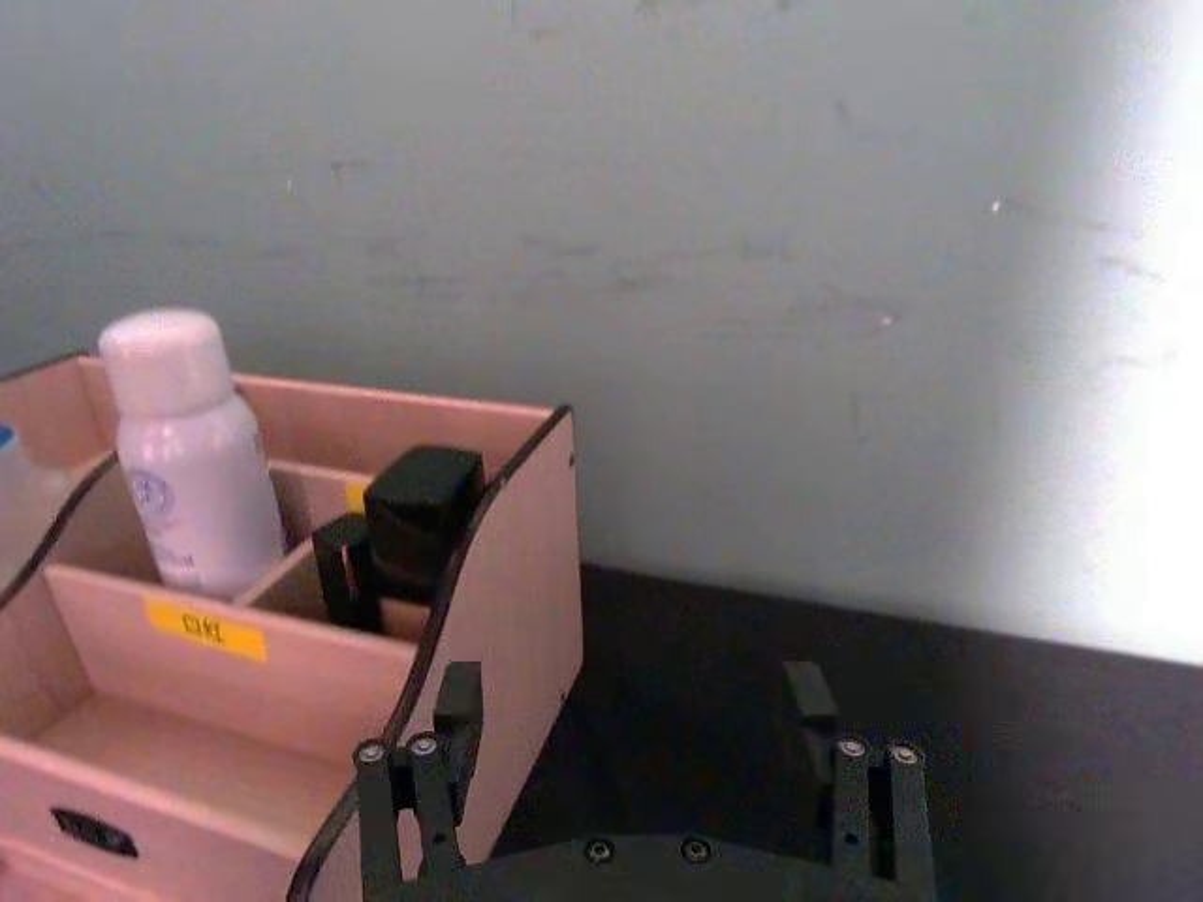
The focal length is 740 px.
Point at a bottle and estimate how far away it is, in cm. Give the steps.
Location: (190, 446)
Edges: (141, 311), (241, 591)
Apparent size = √((241 - 141)² + (591 - 311)²) = 297 px
Physical size ≈ 10.1 cm
Distance = focal length × physical size / apparent size = 740 × 10.1 / 297 = 25.2 cm
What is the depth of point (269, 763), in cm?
26.1
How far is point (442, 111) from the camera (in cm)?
35.8
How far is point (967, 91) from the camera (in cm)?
29.1
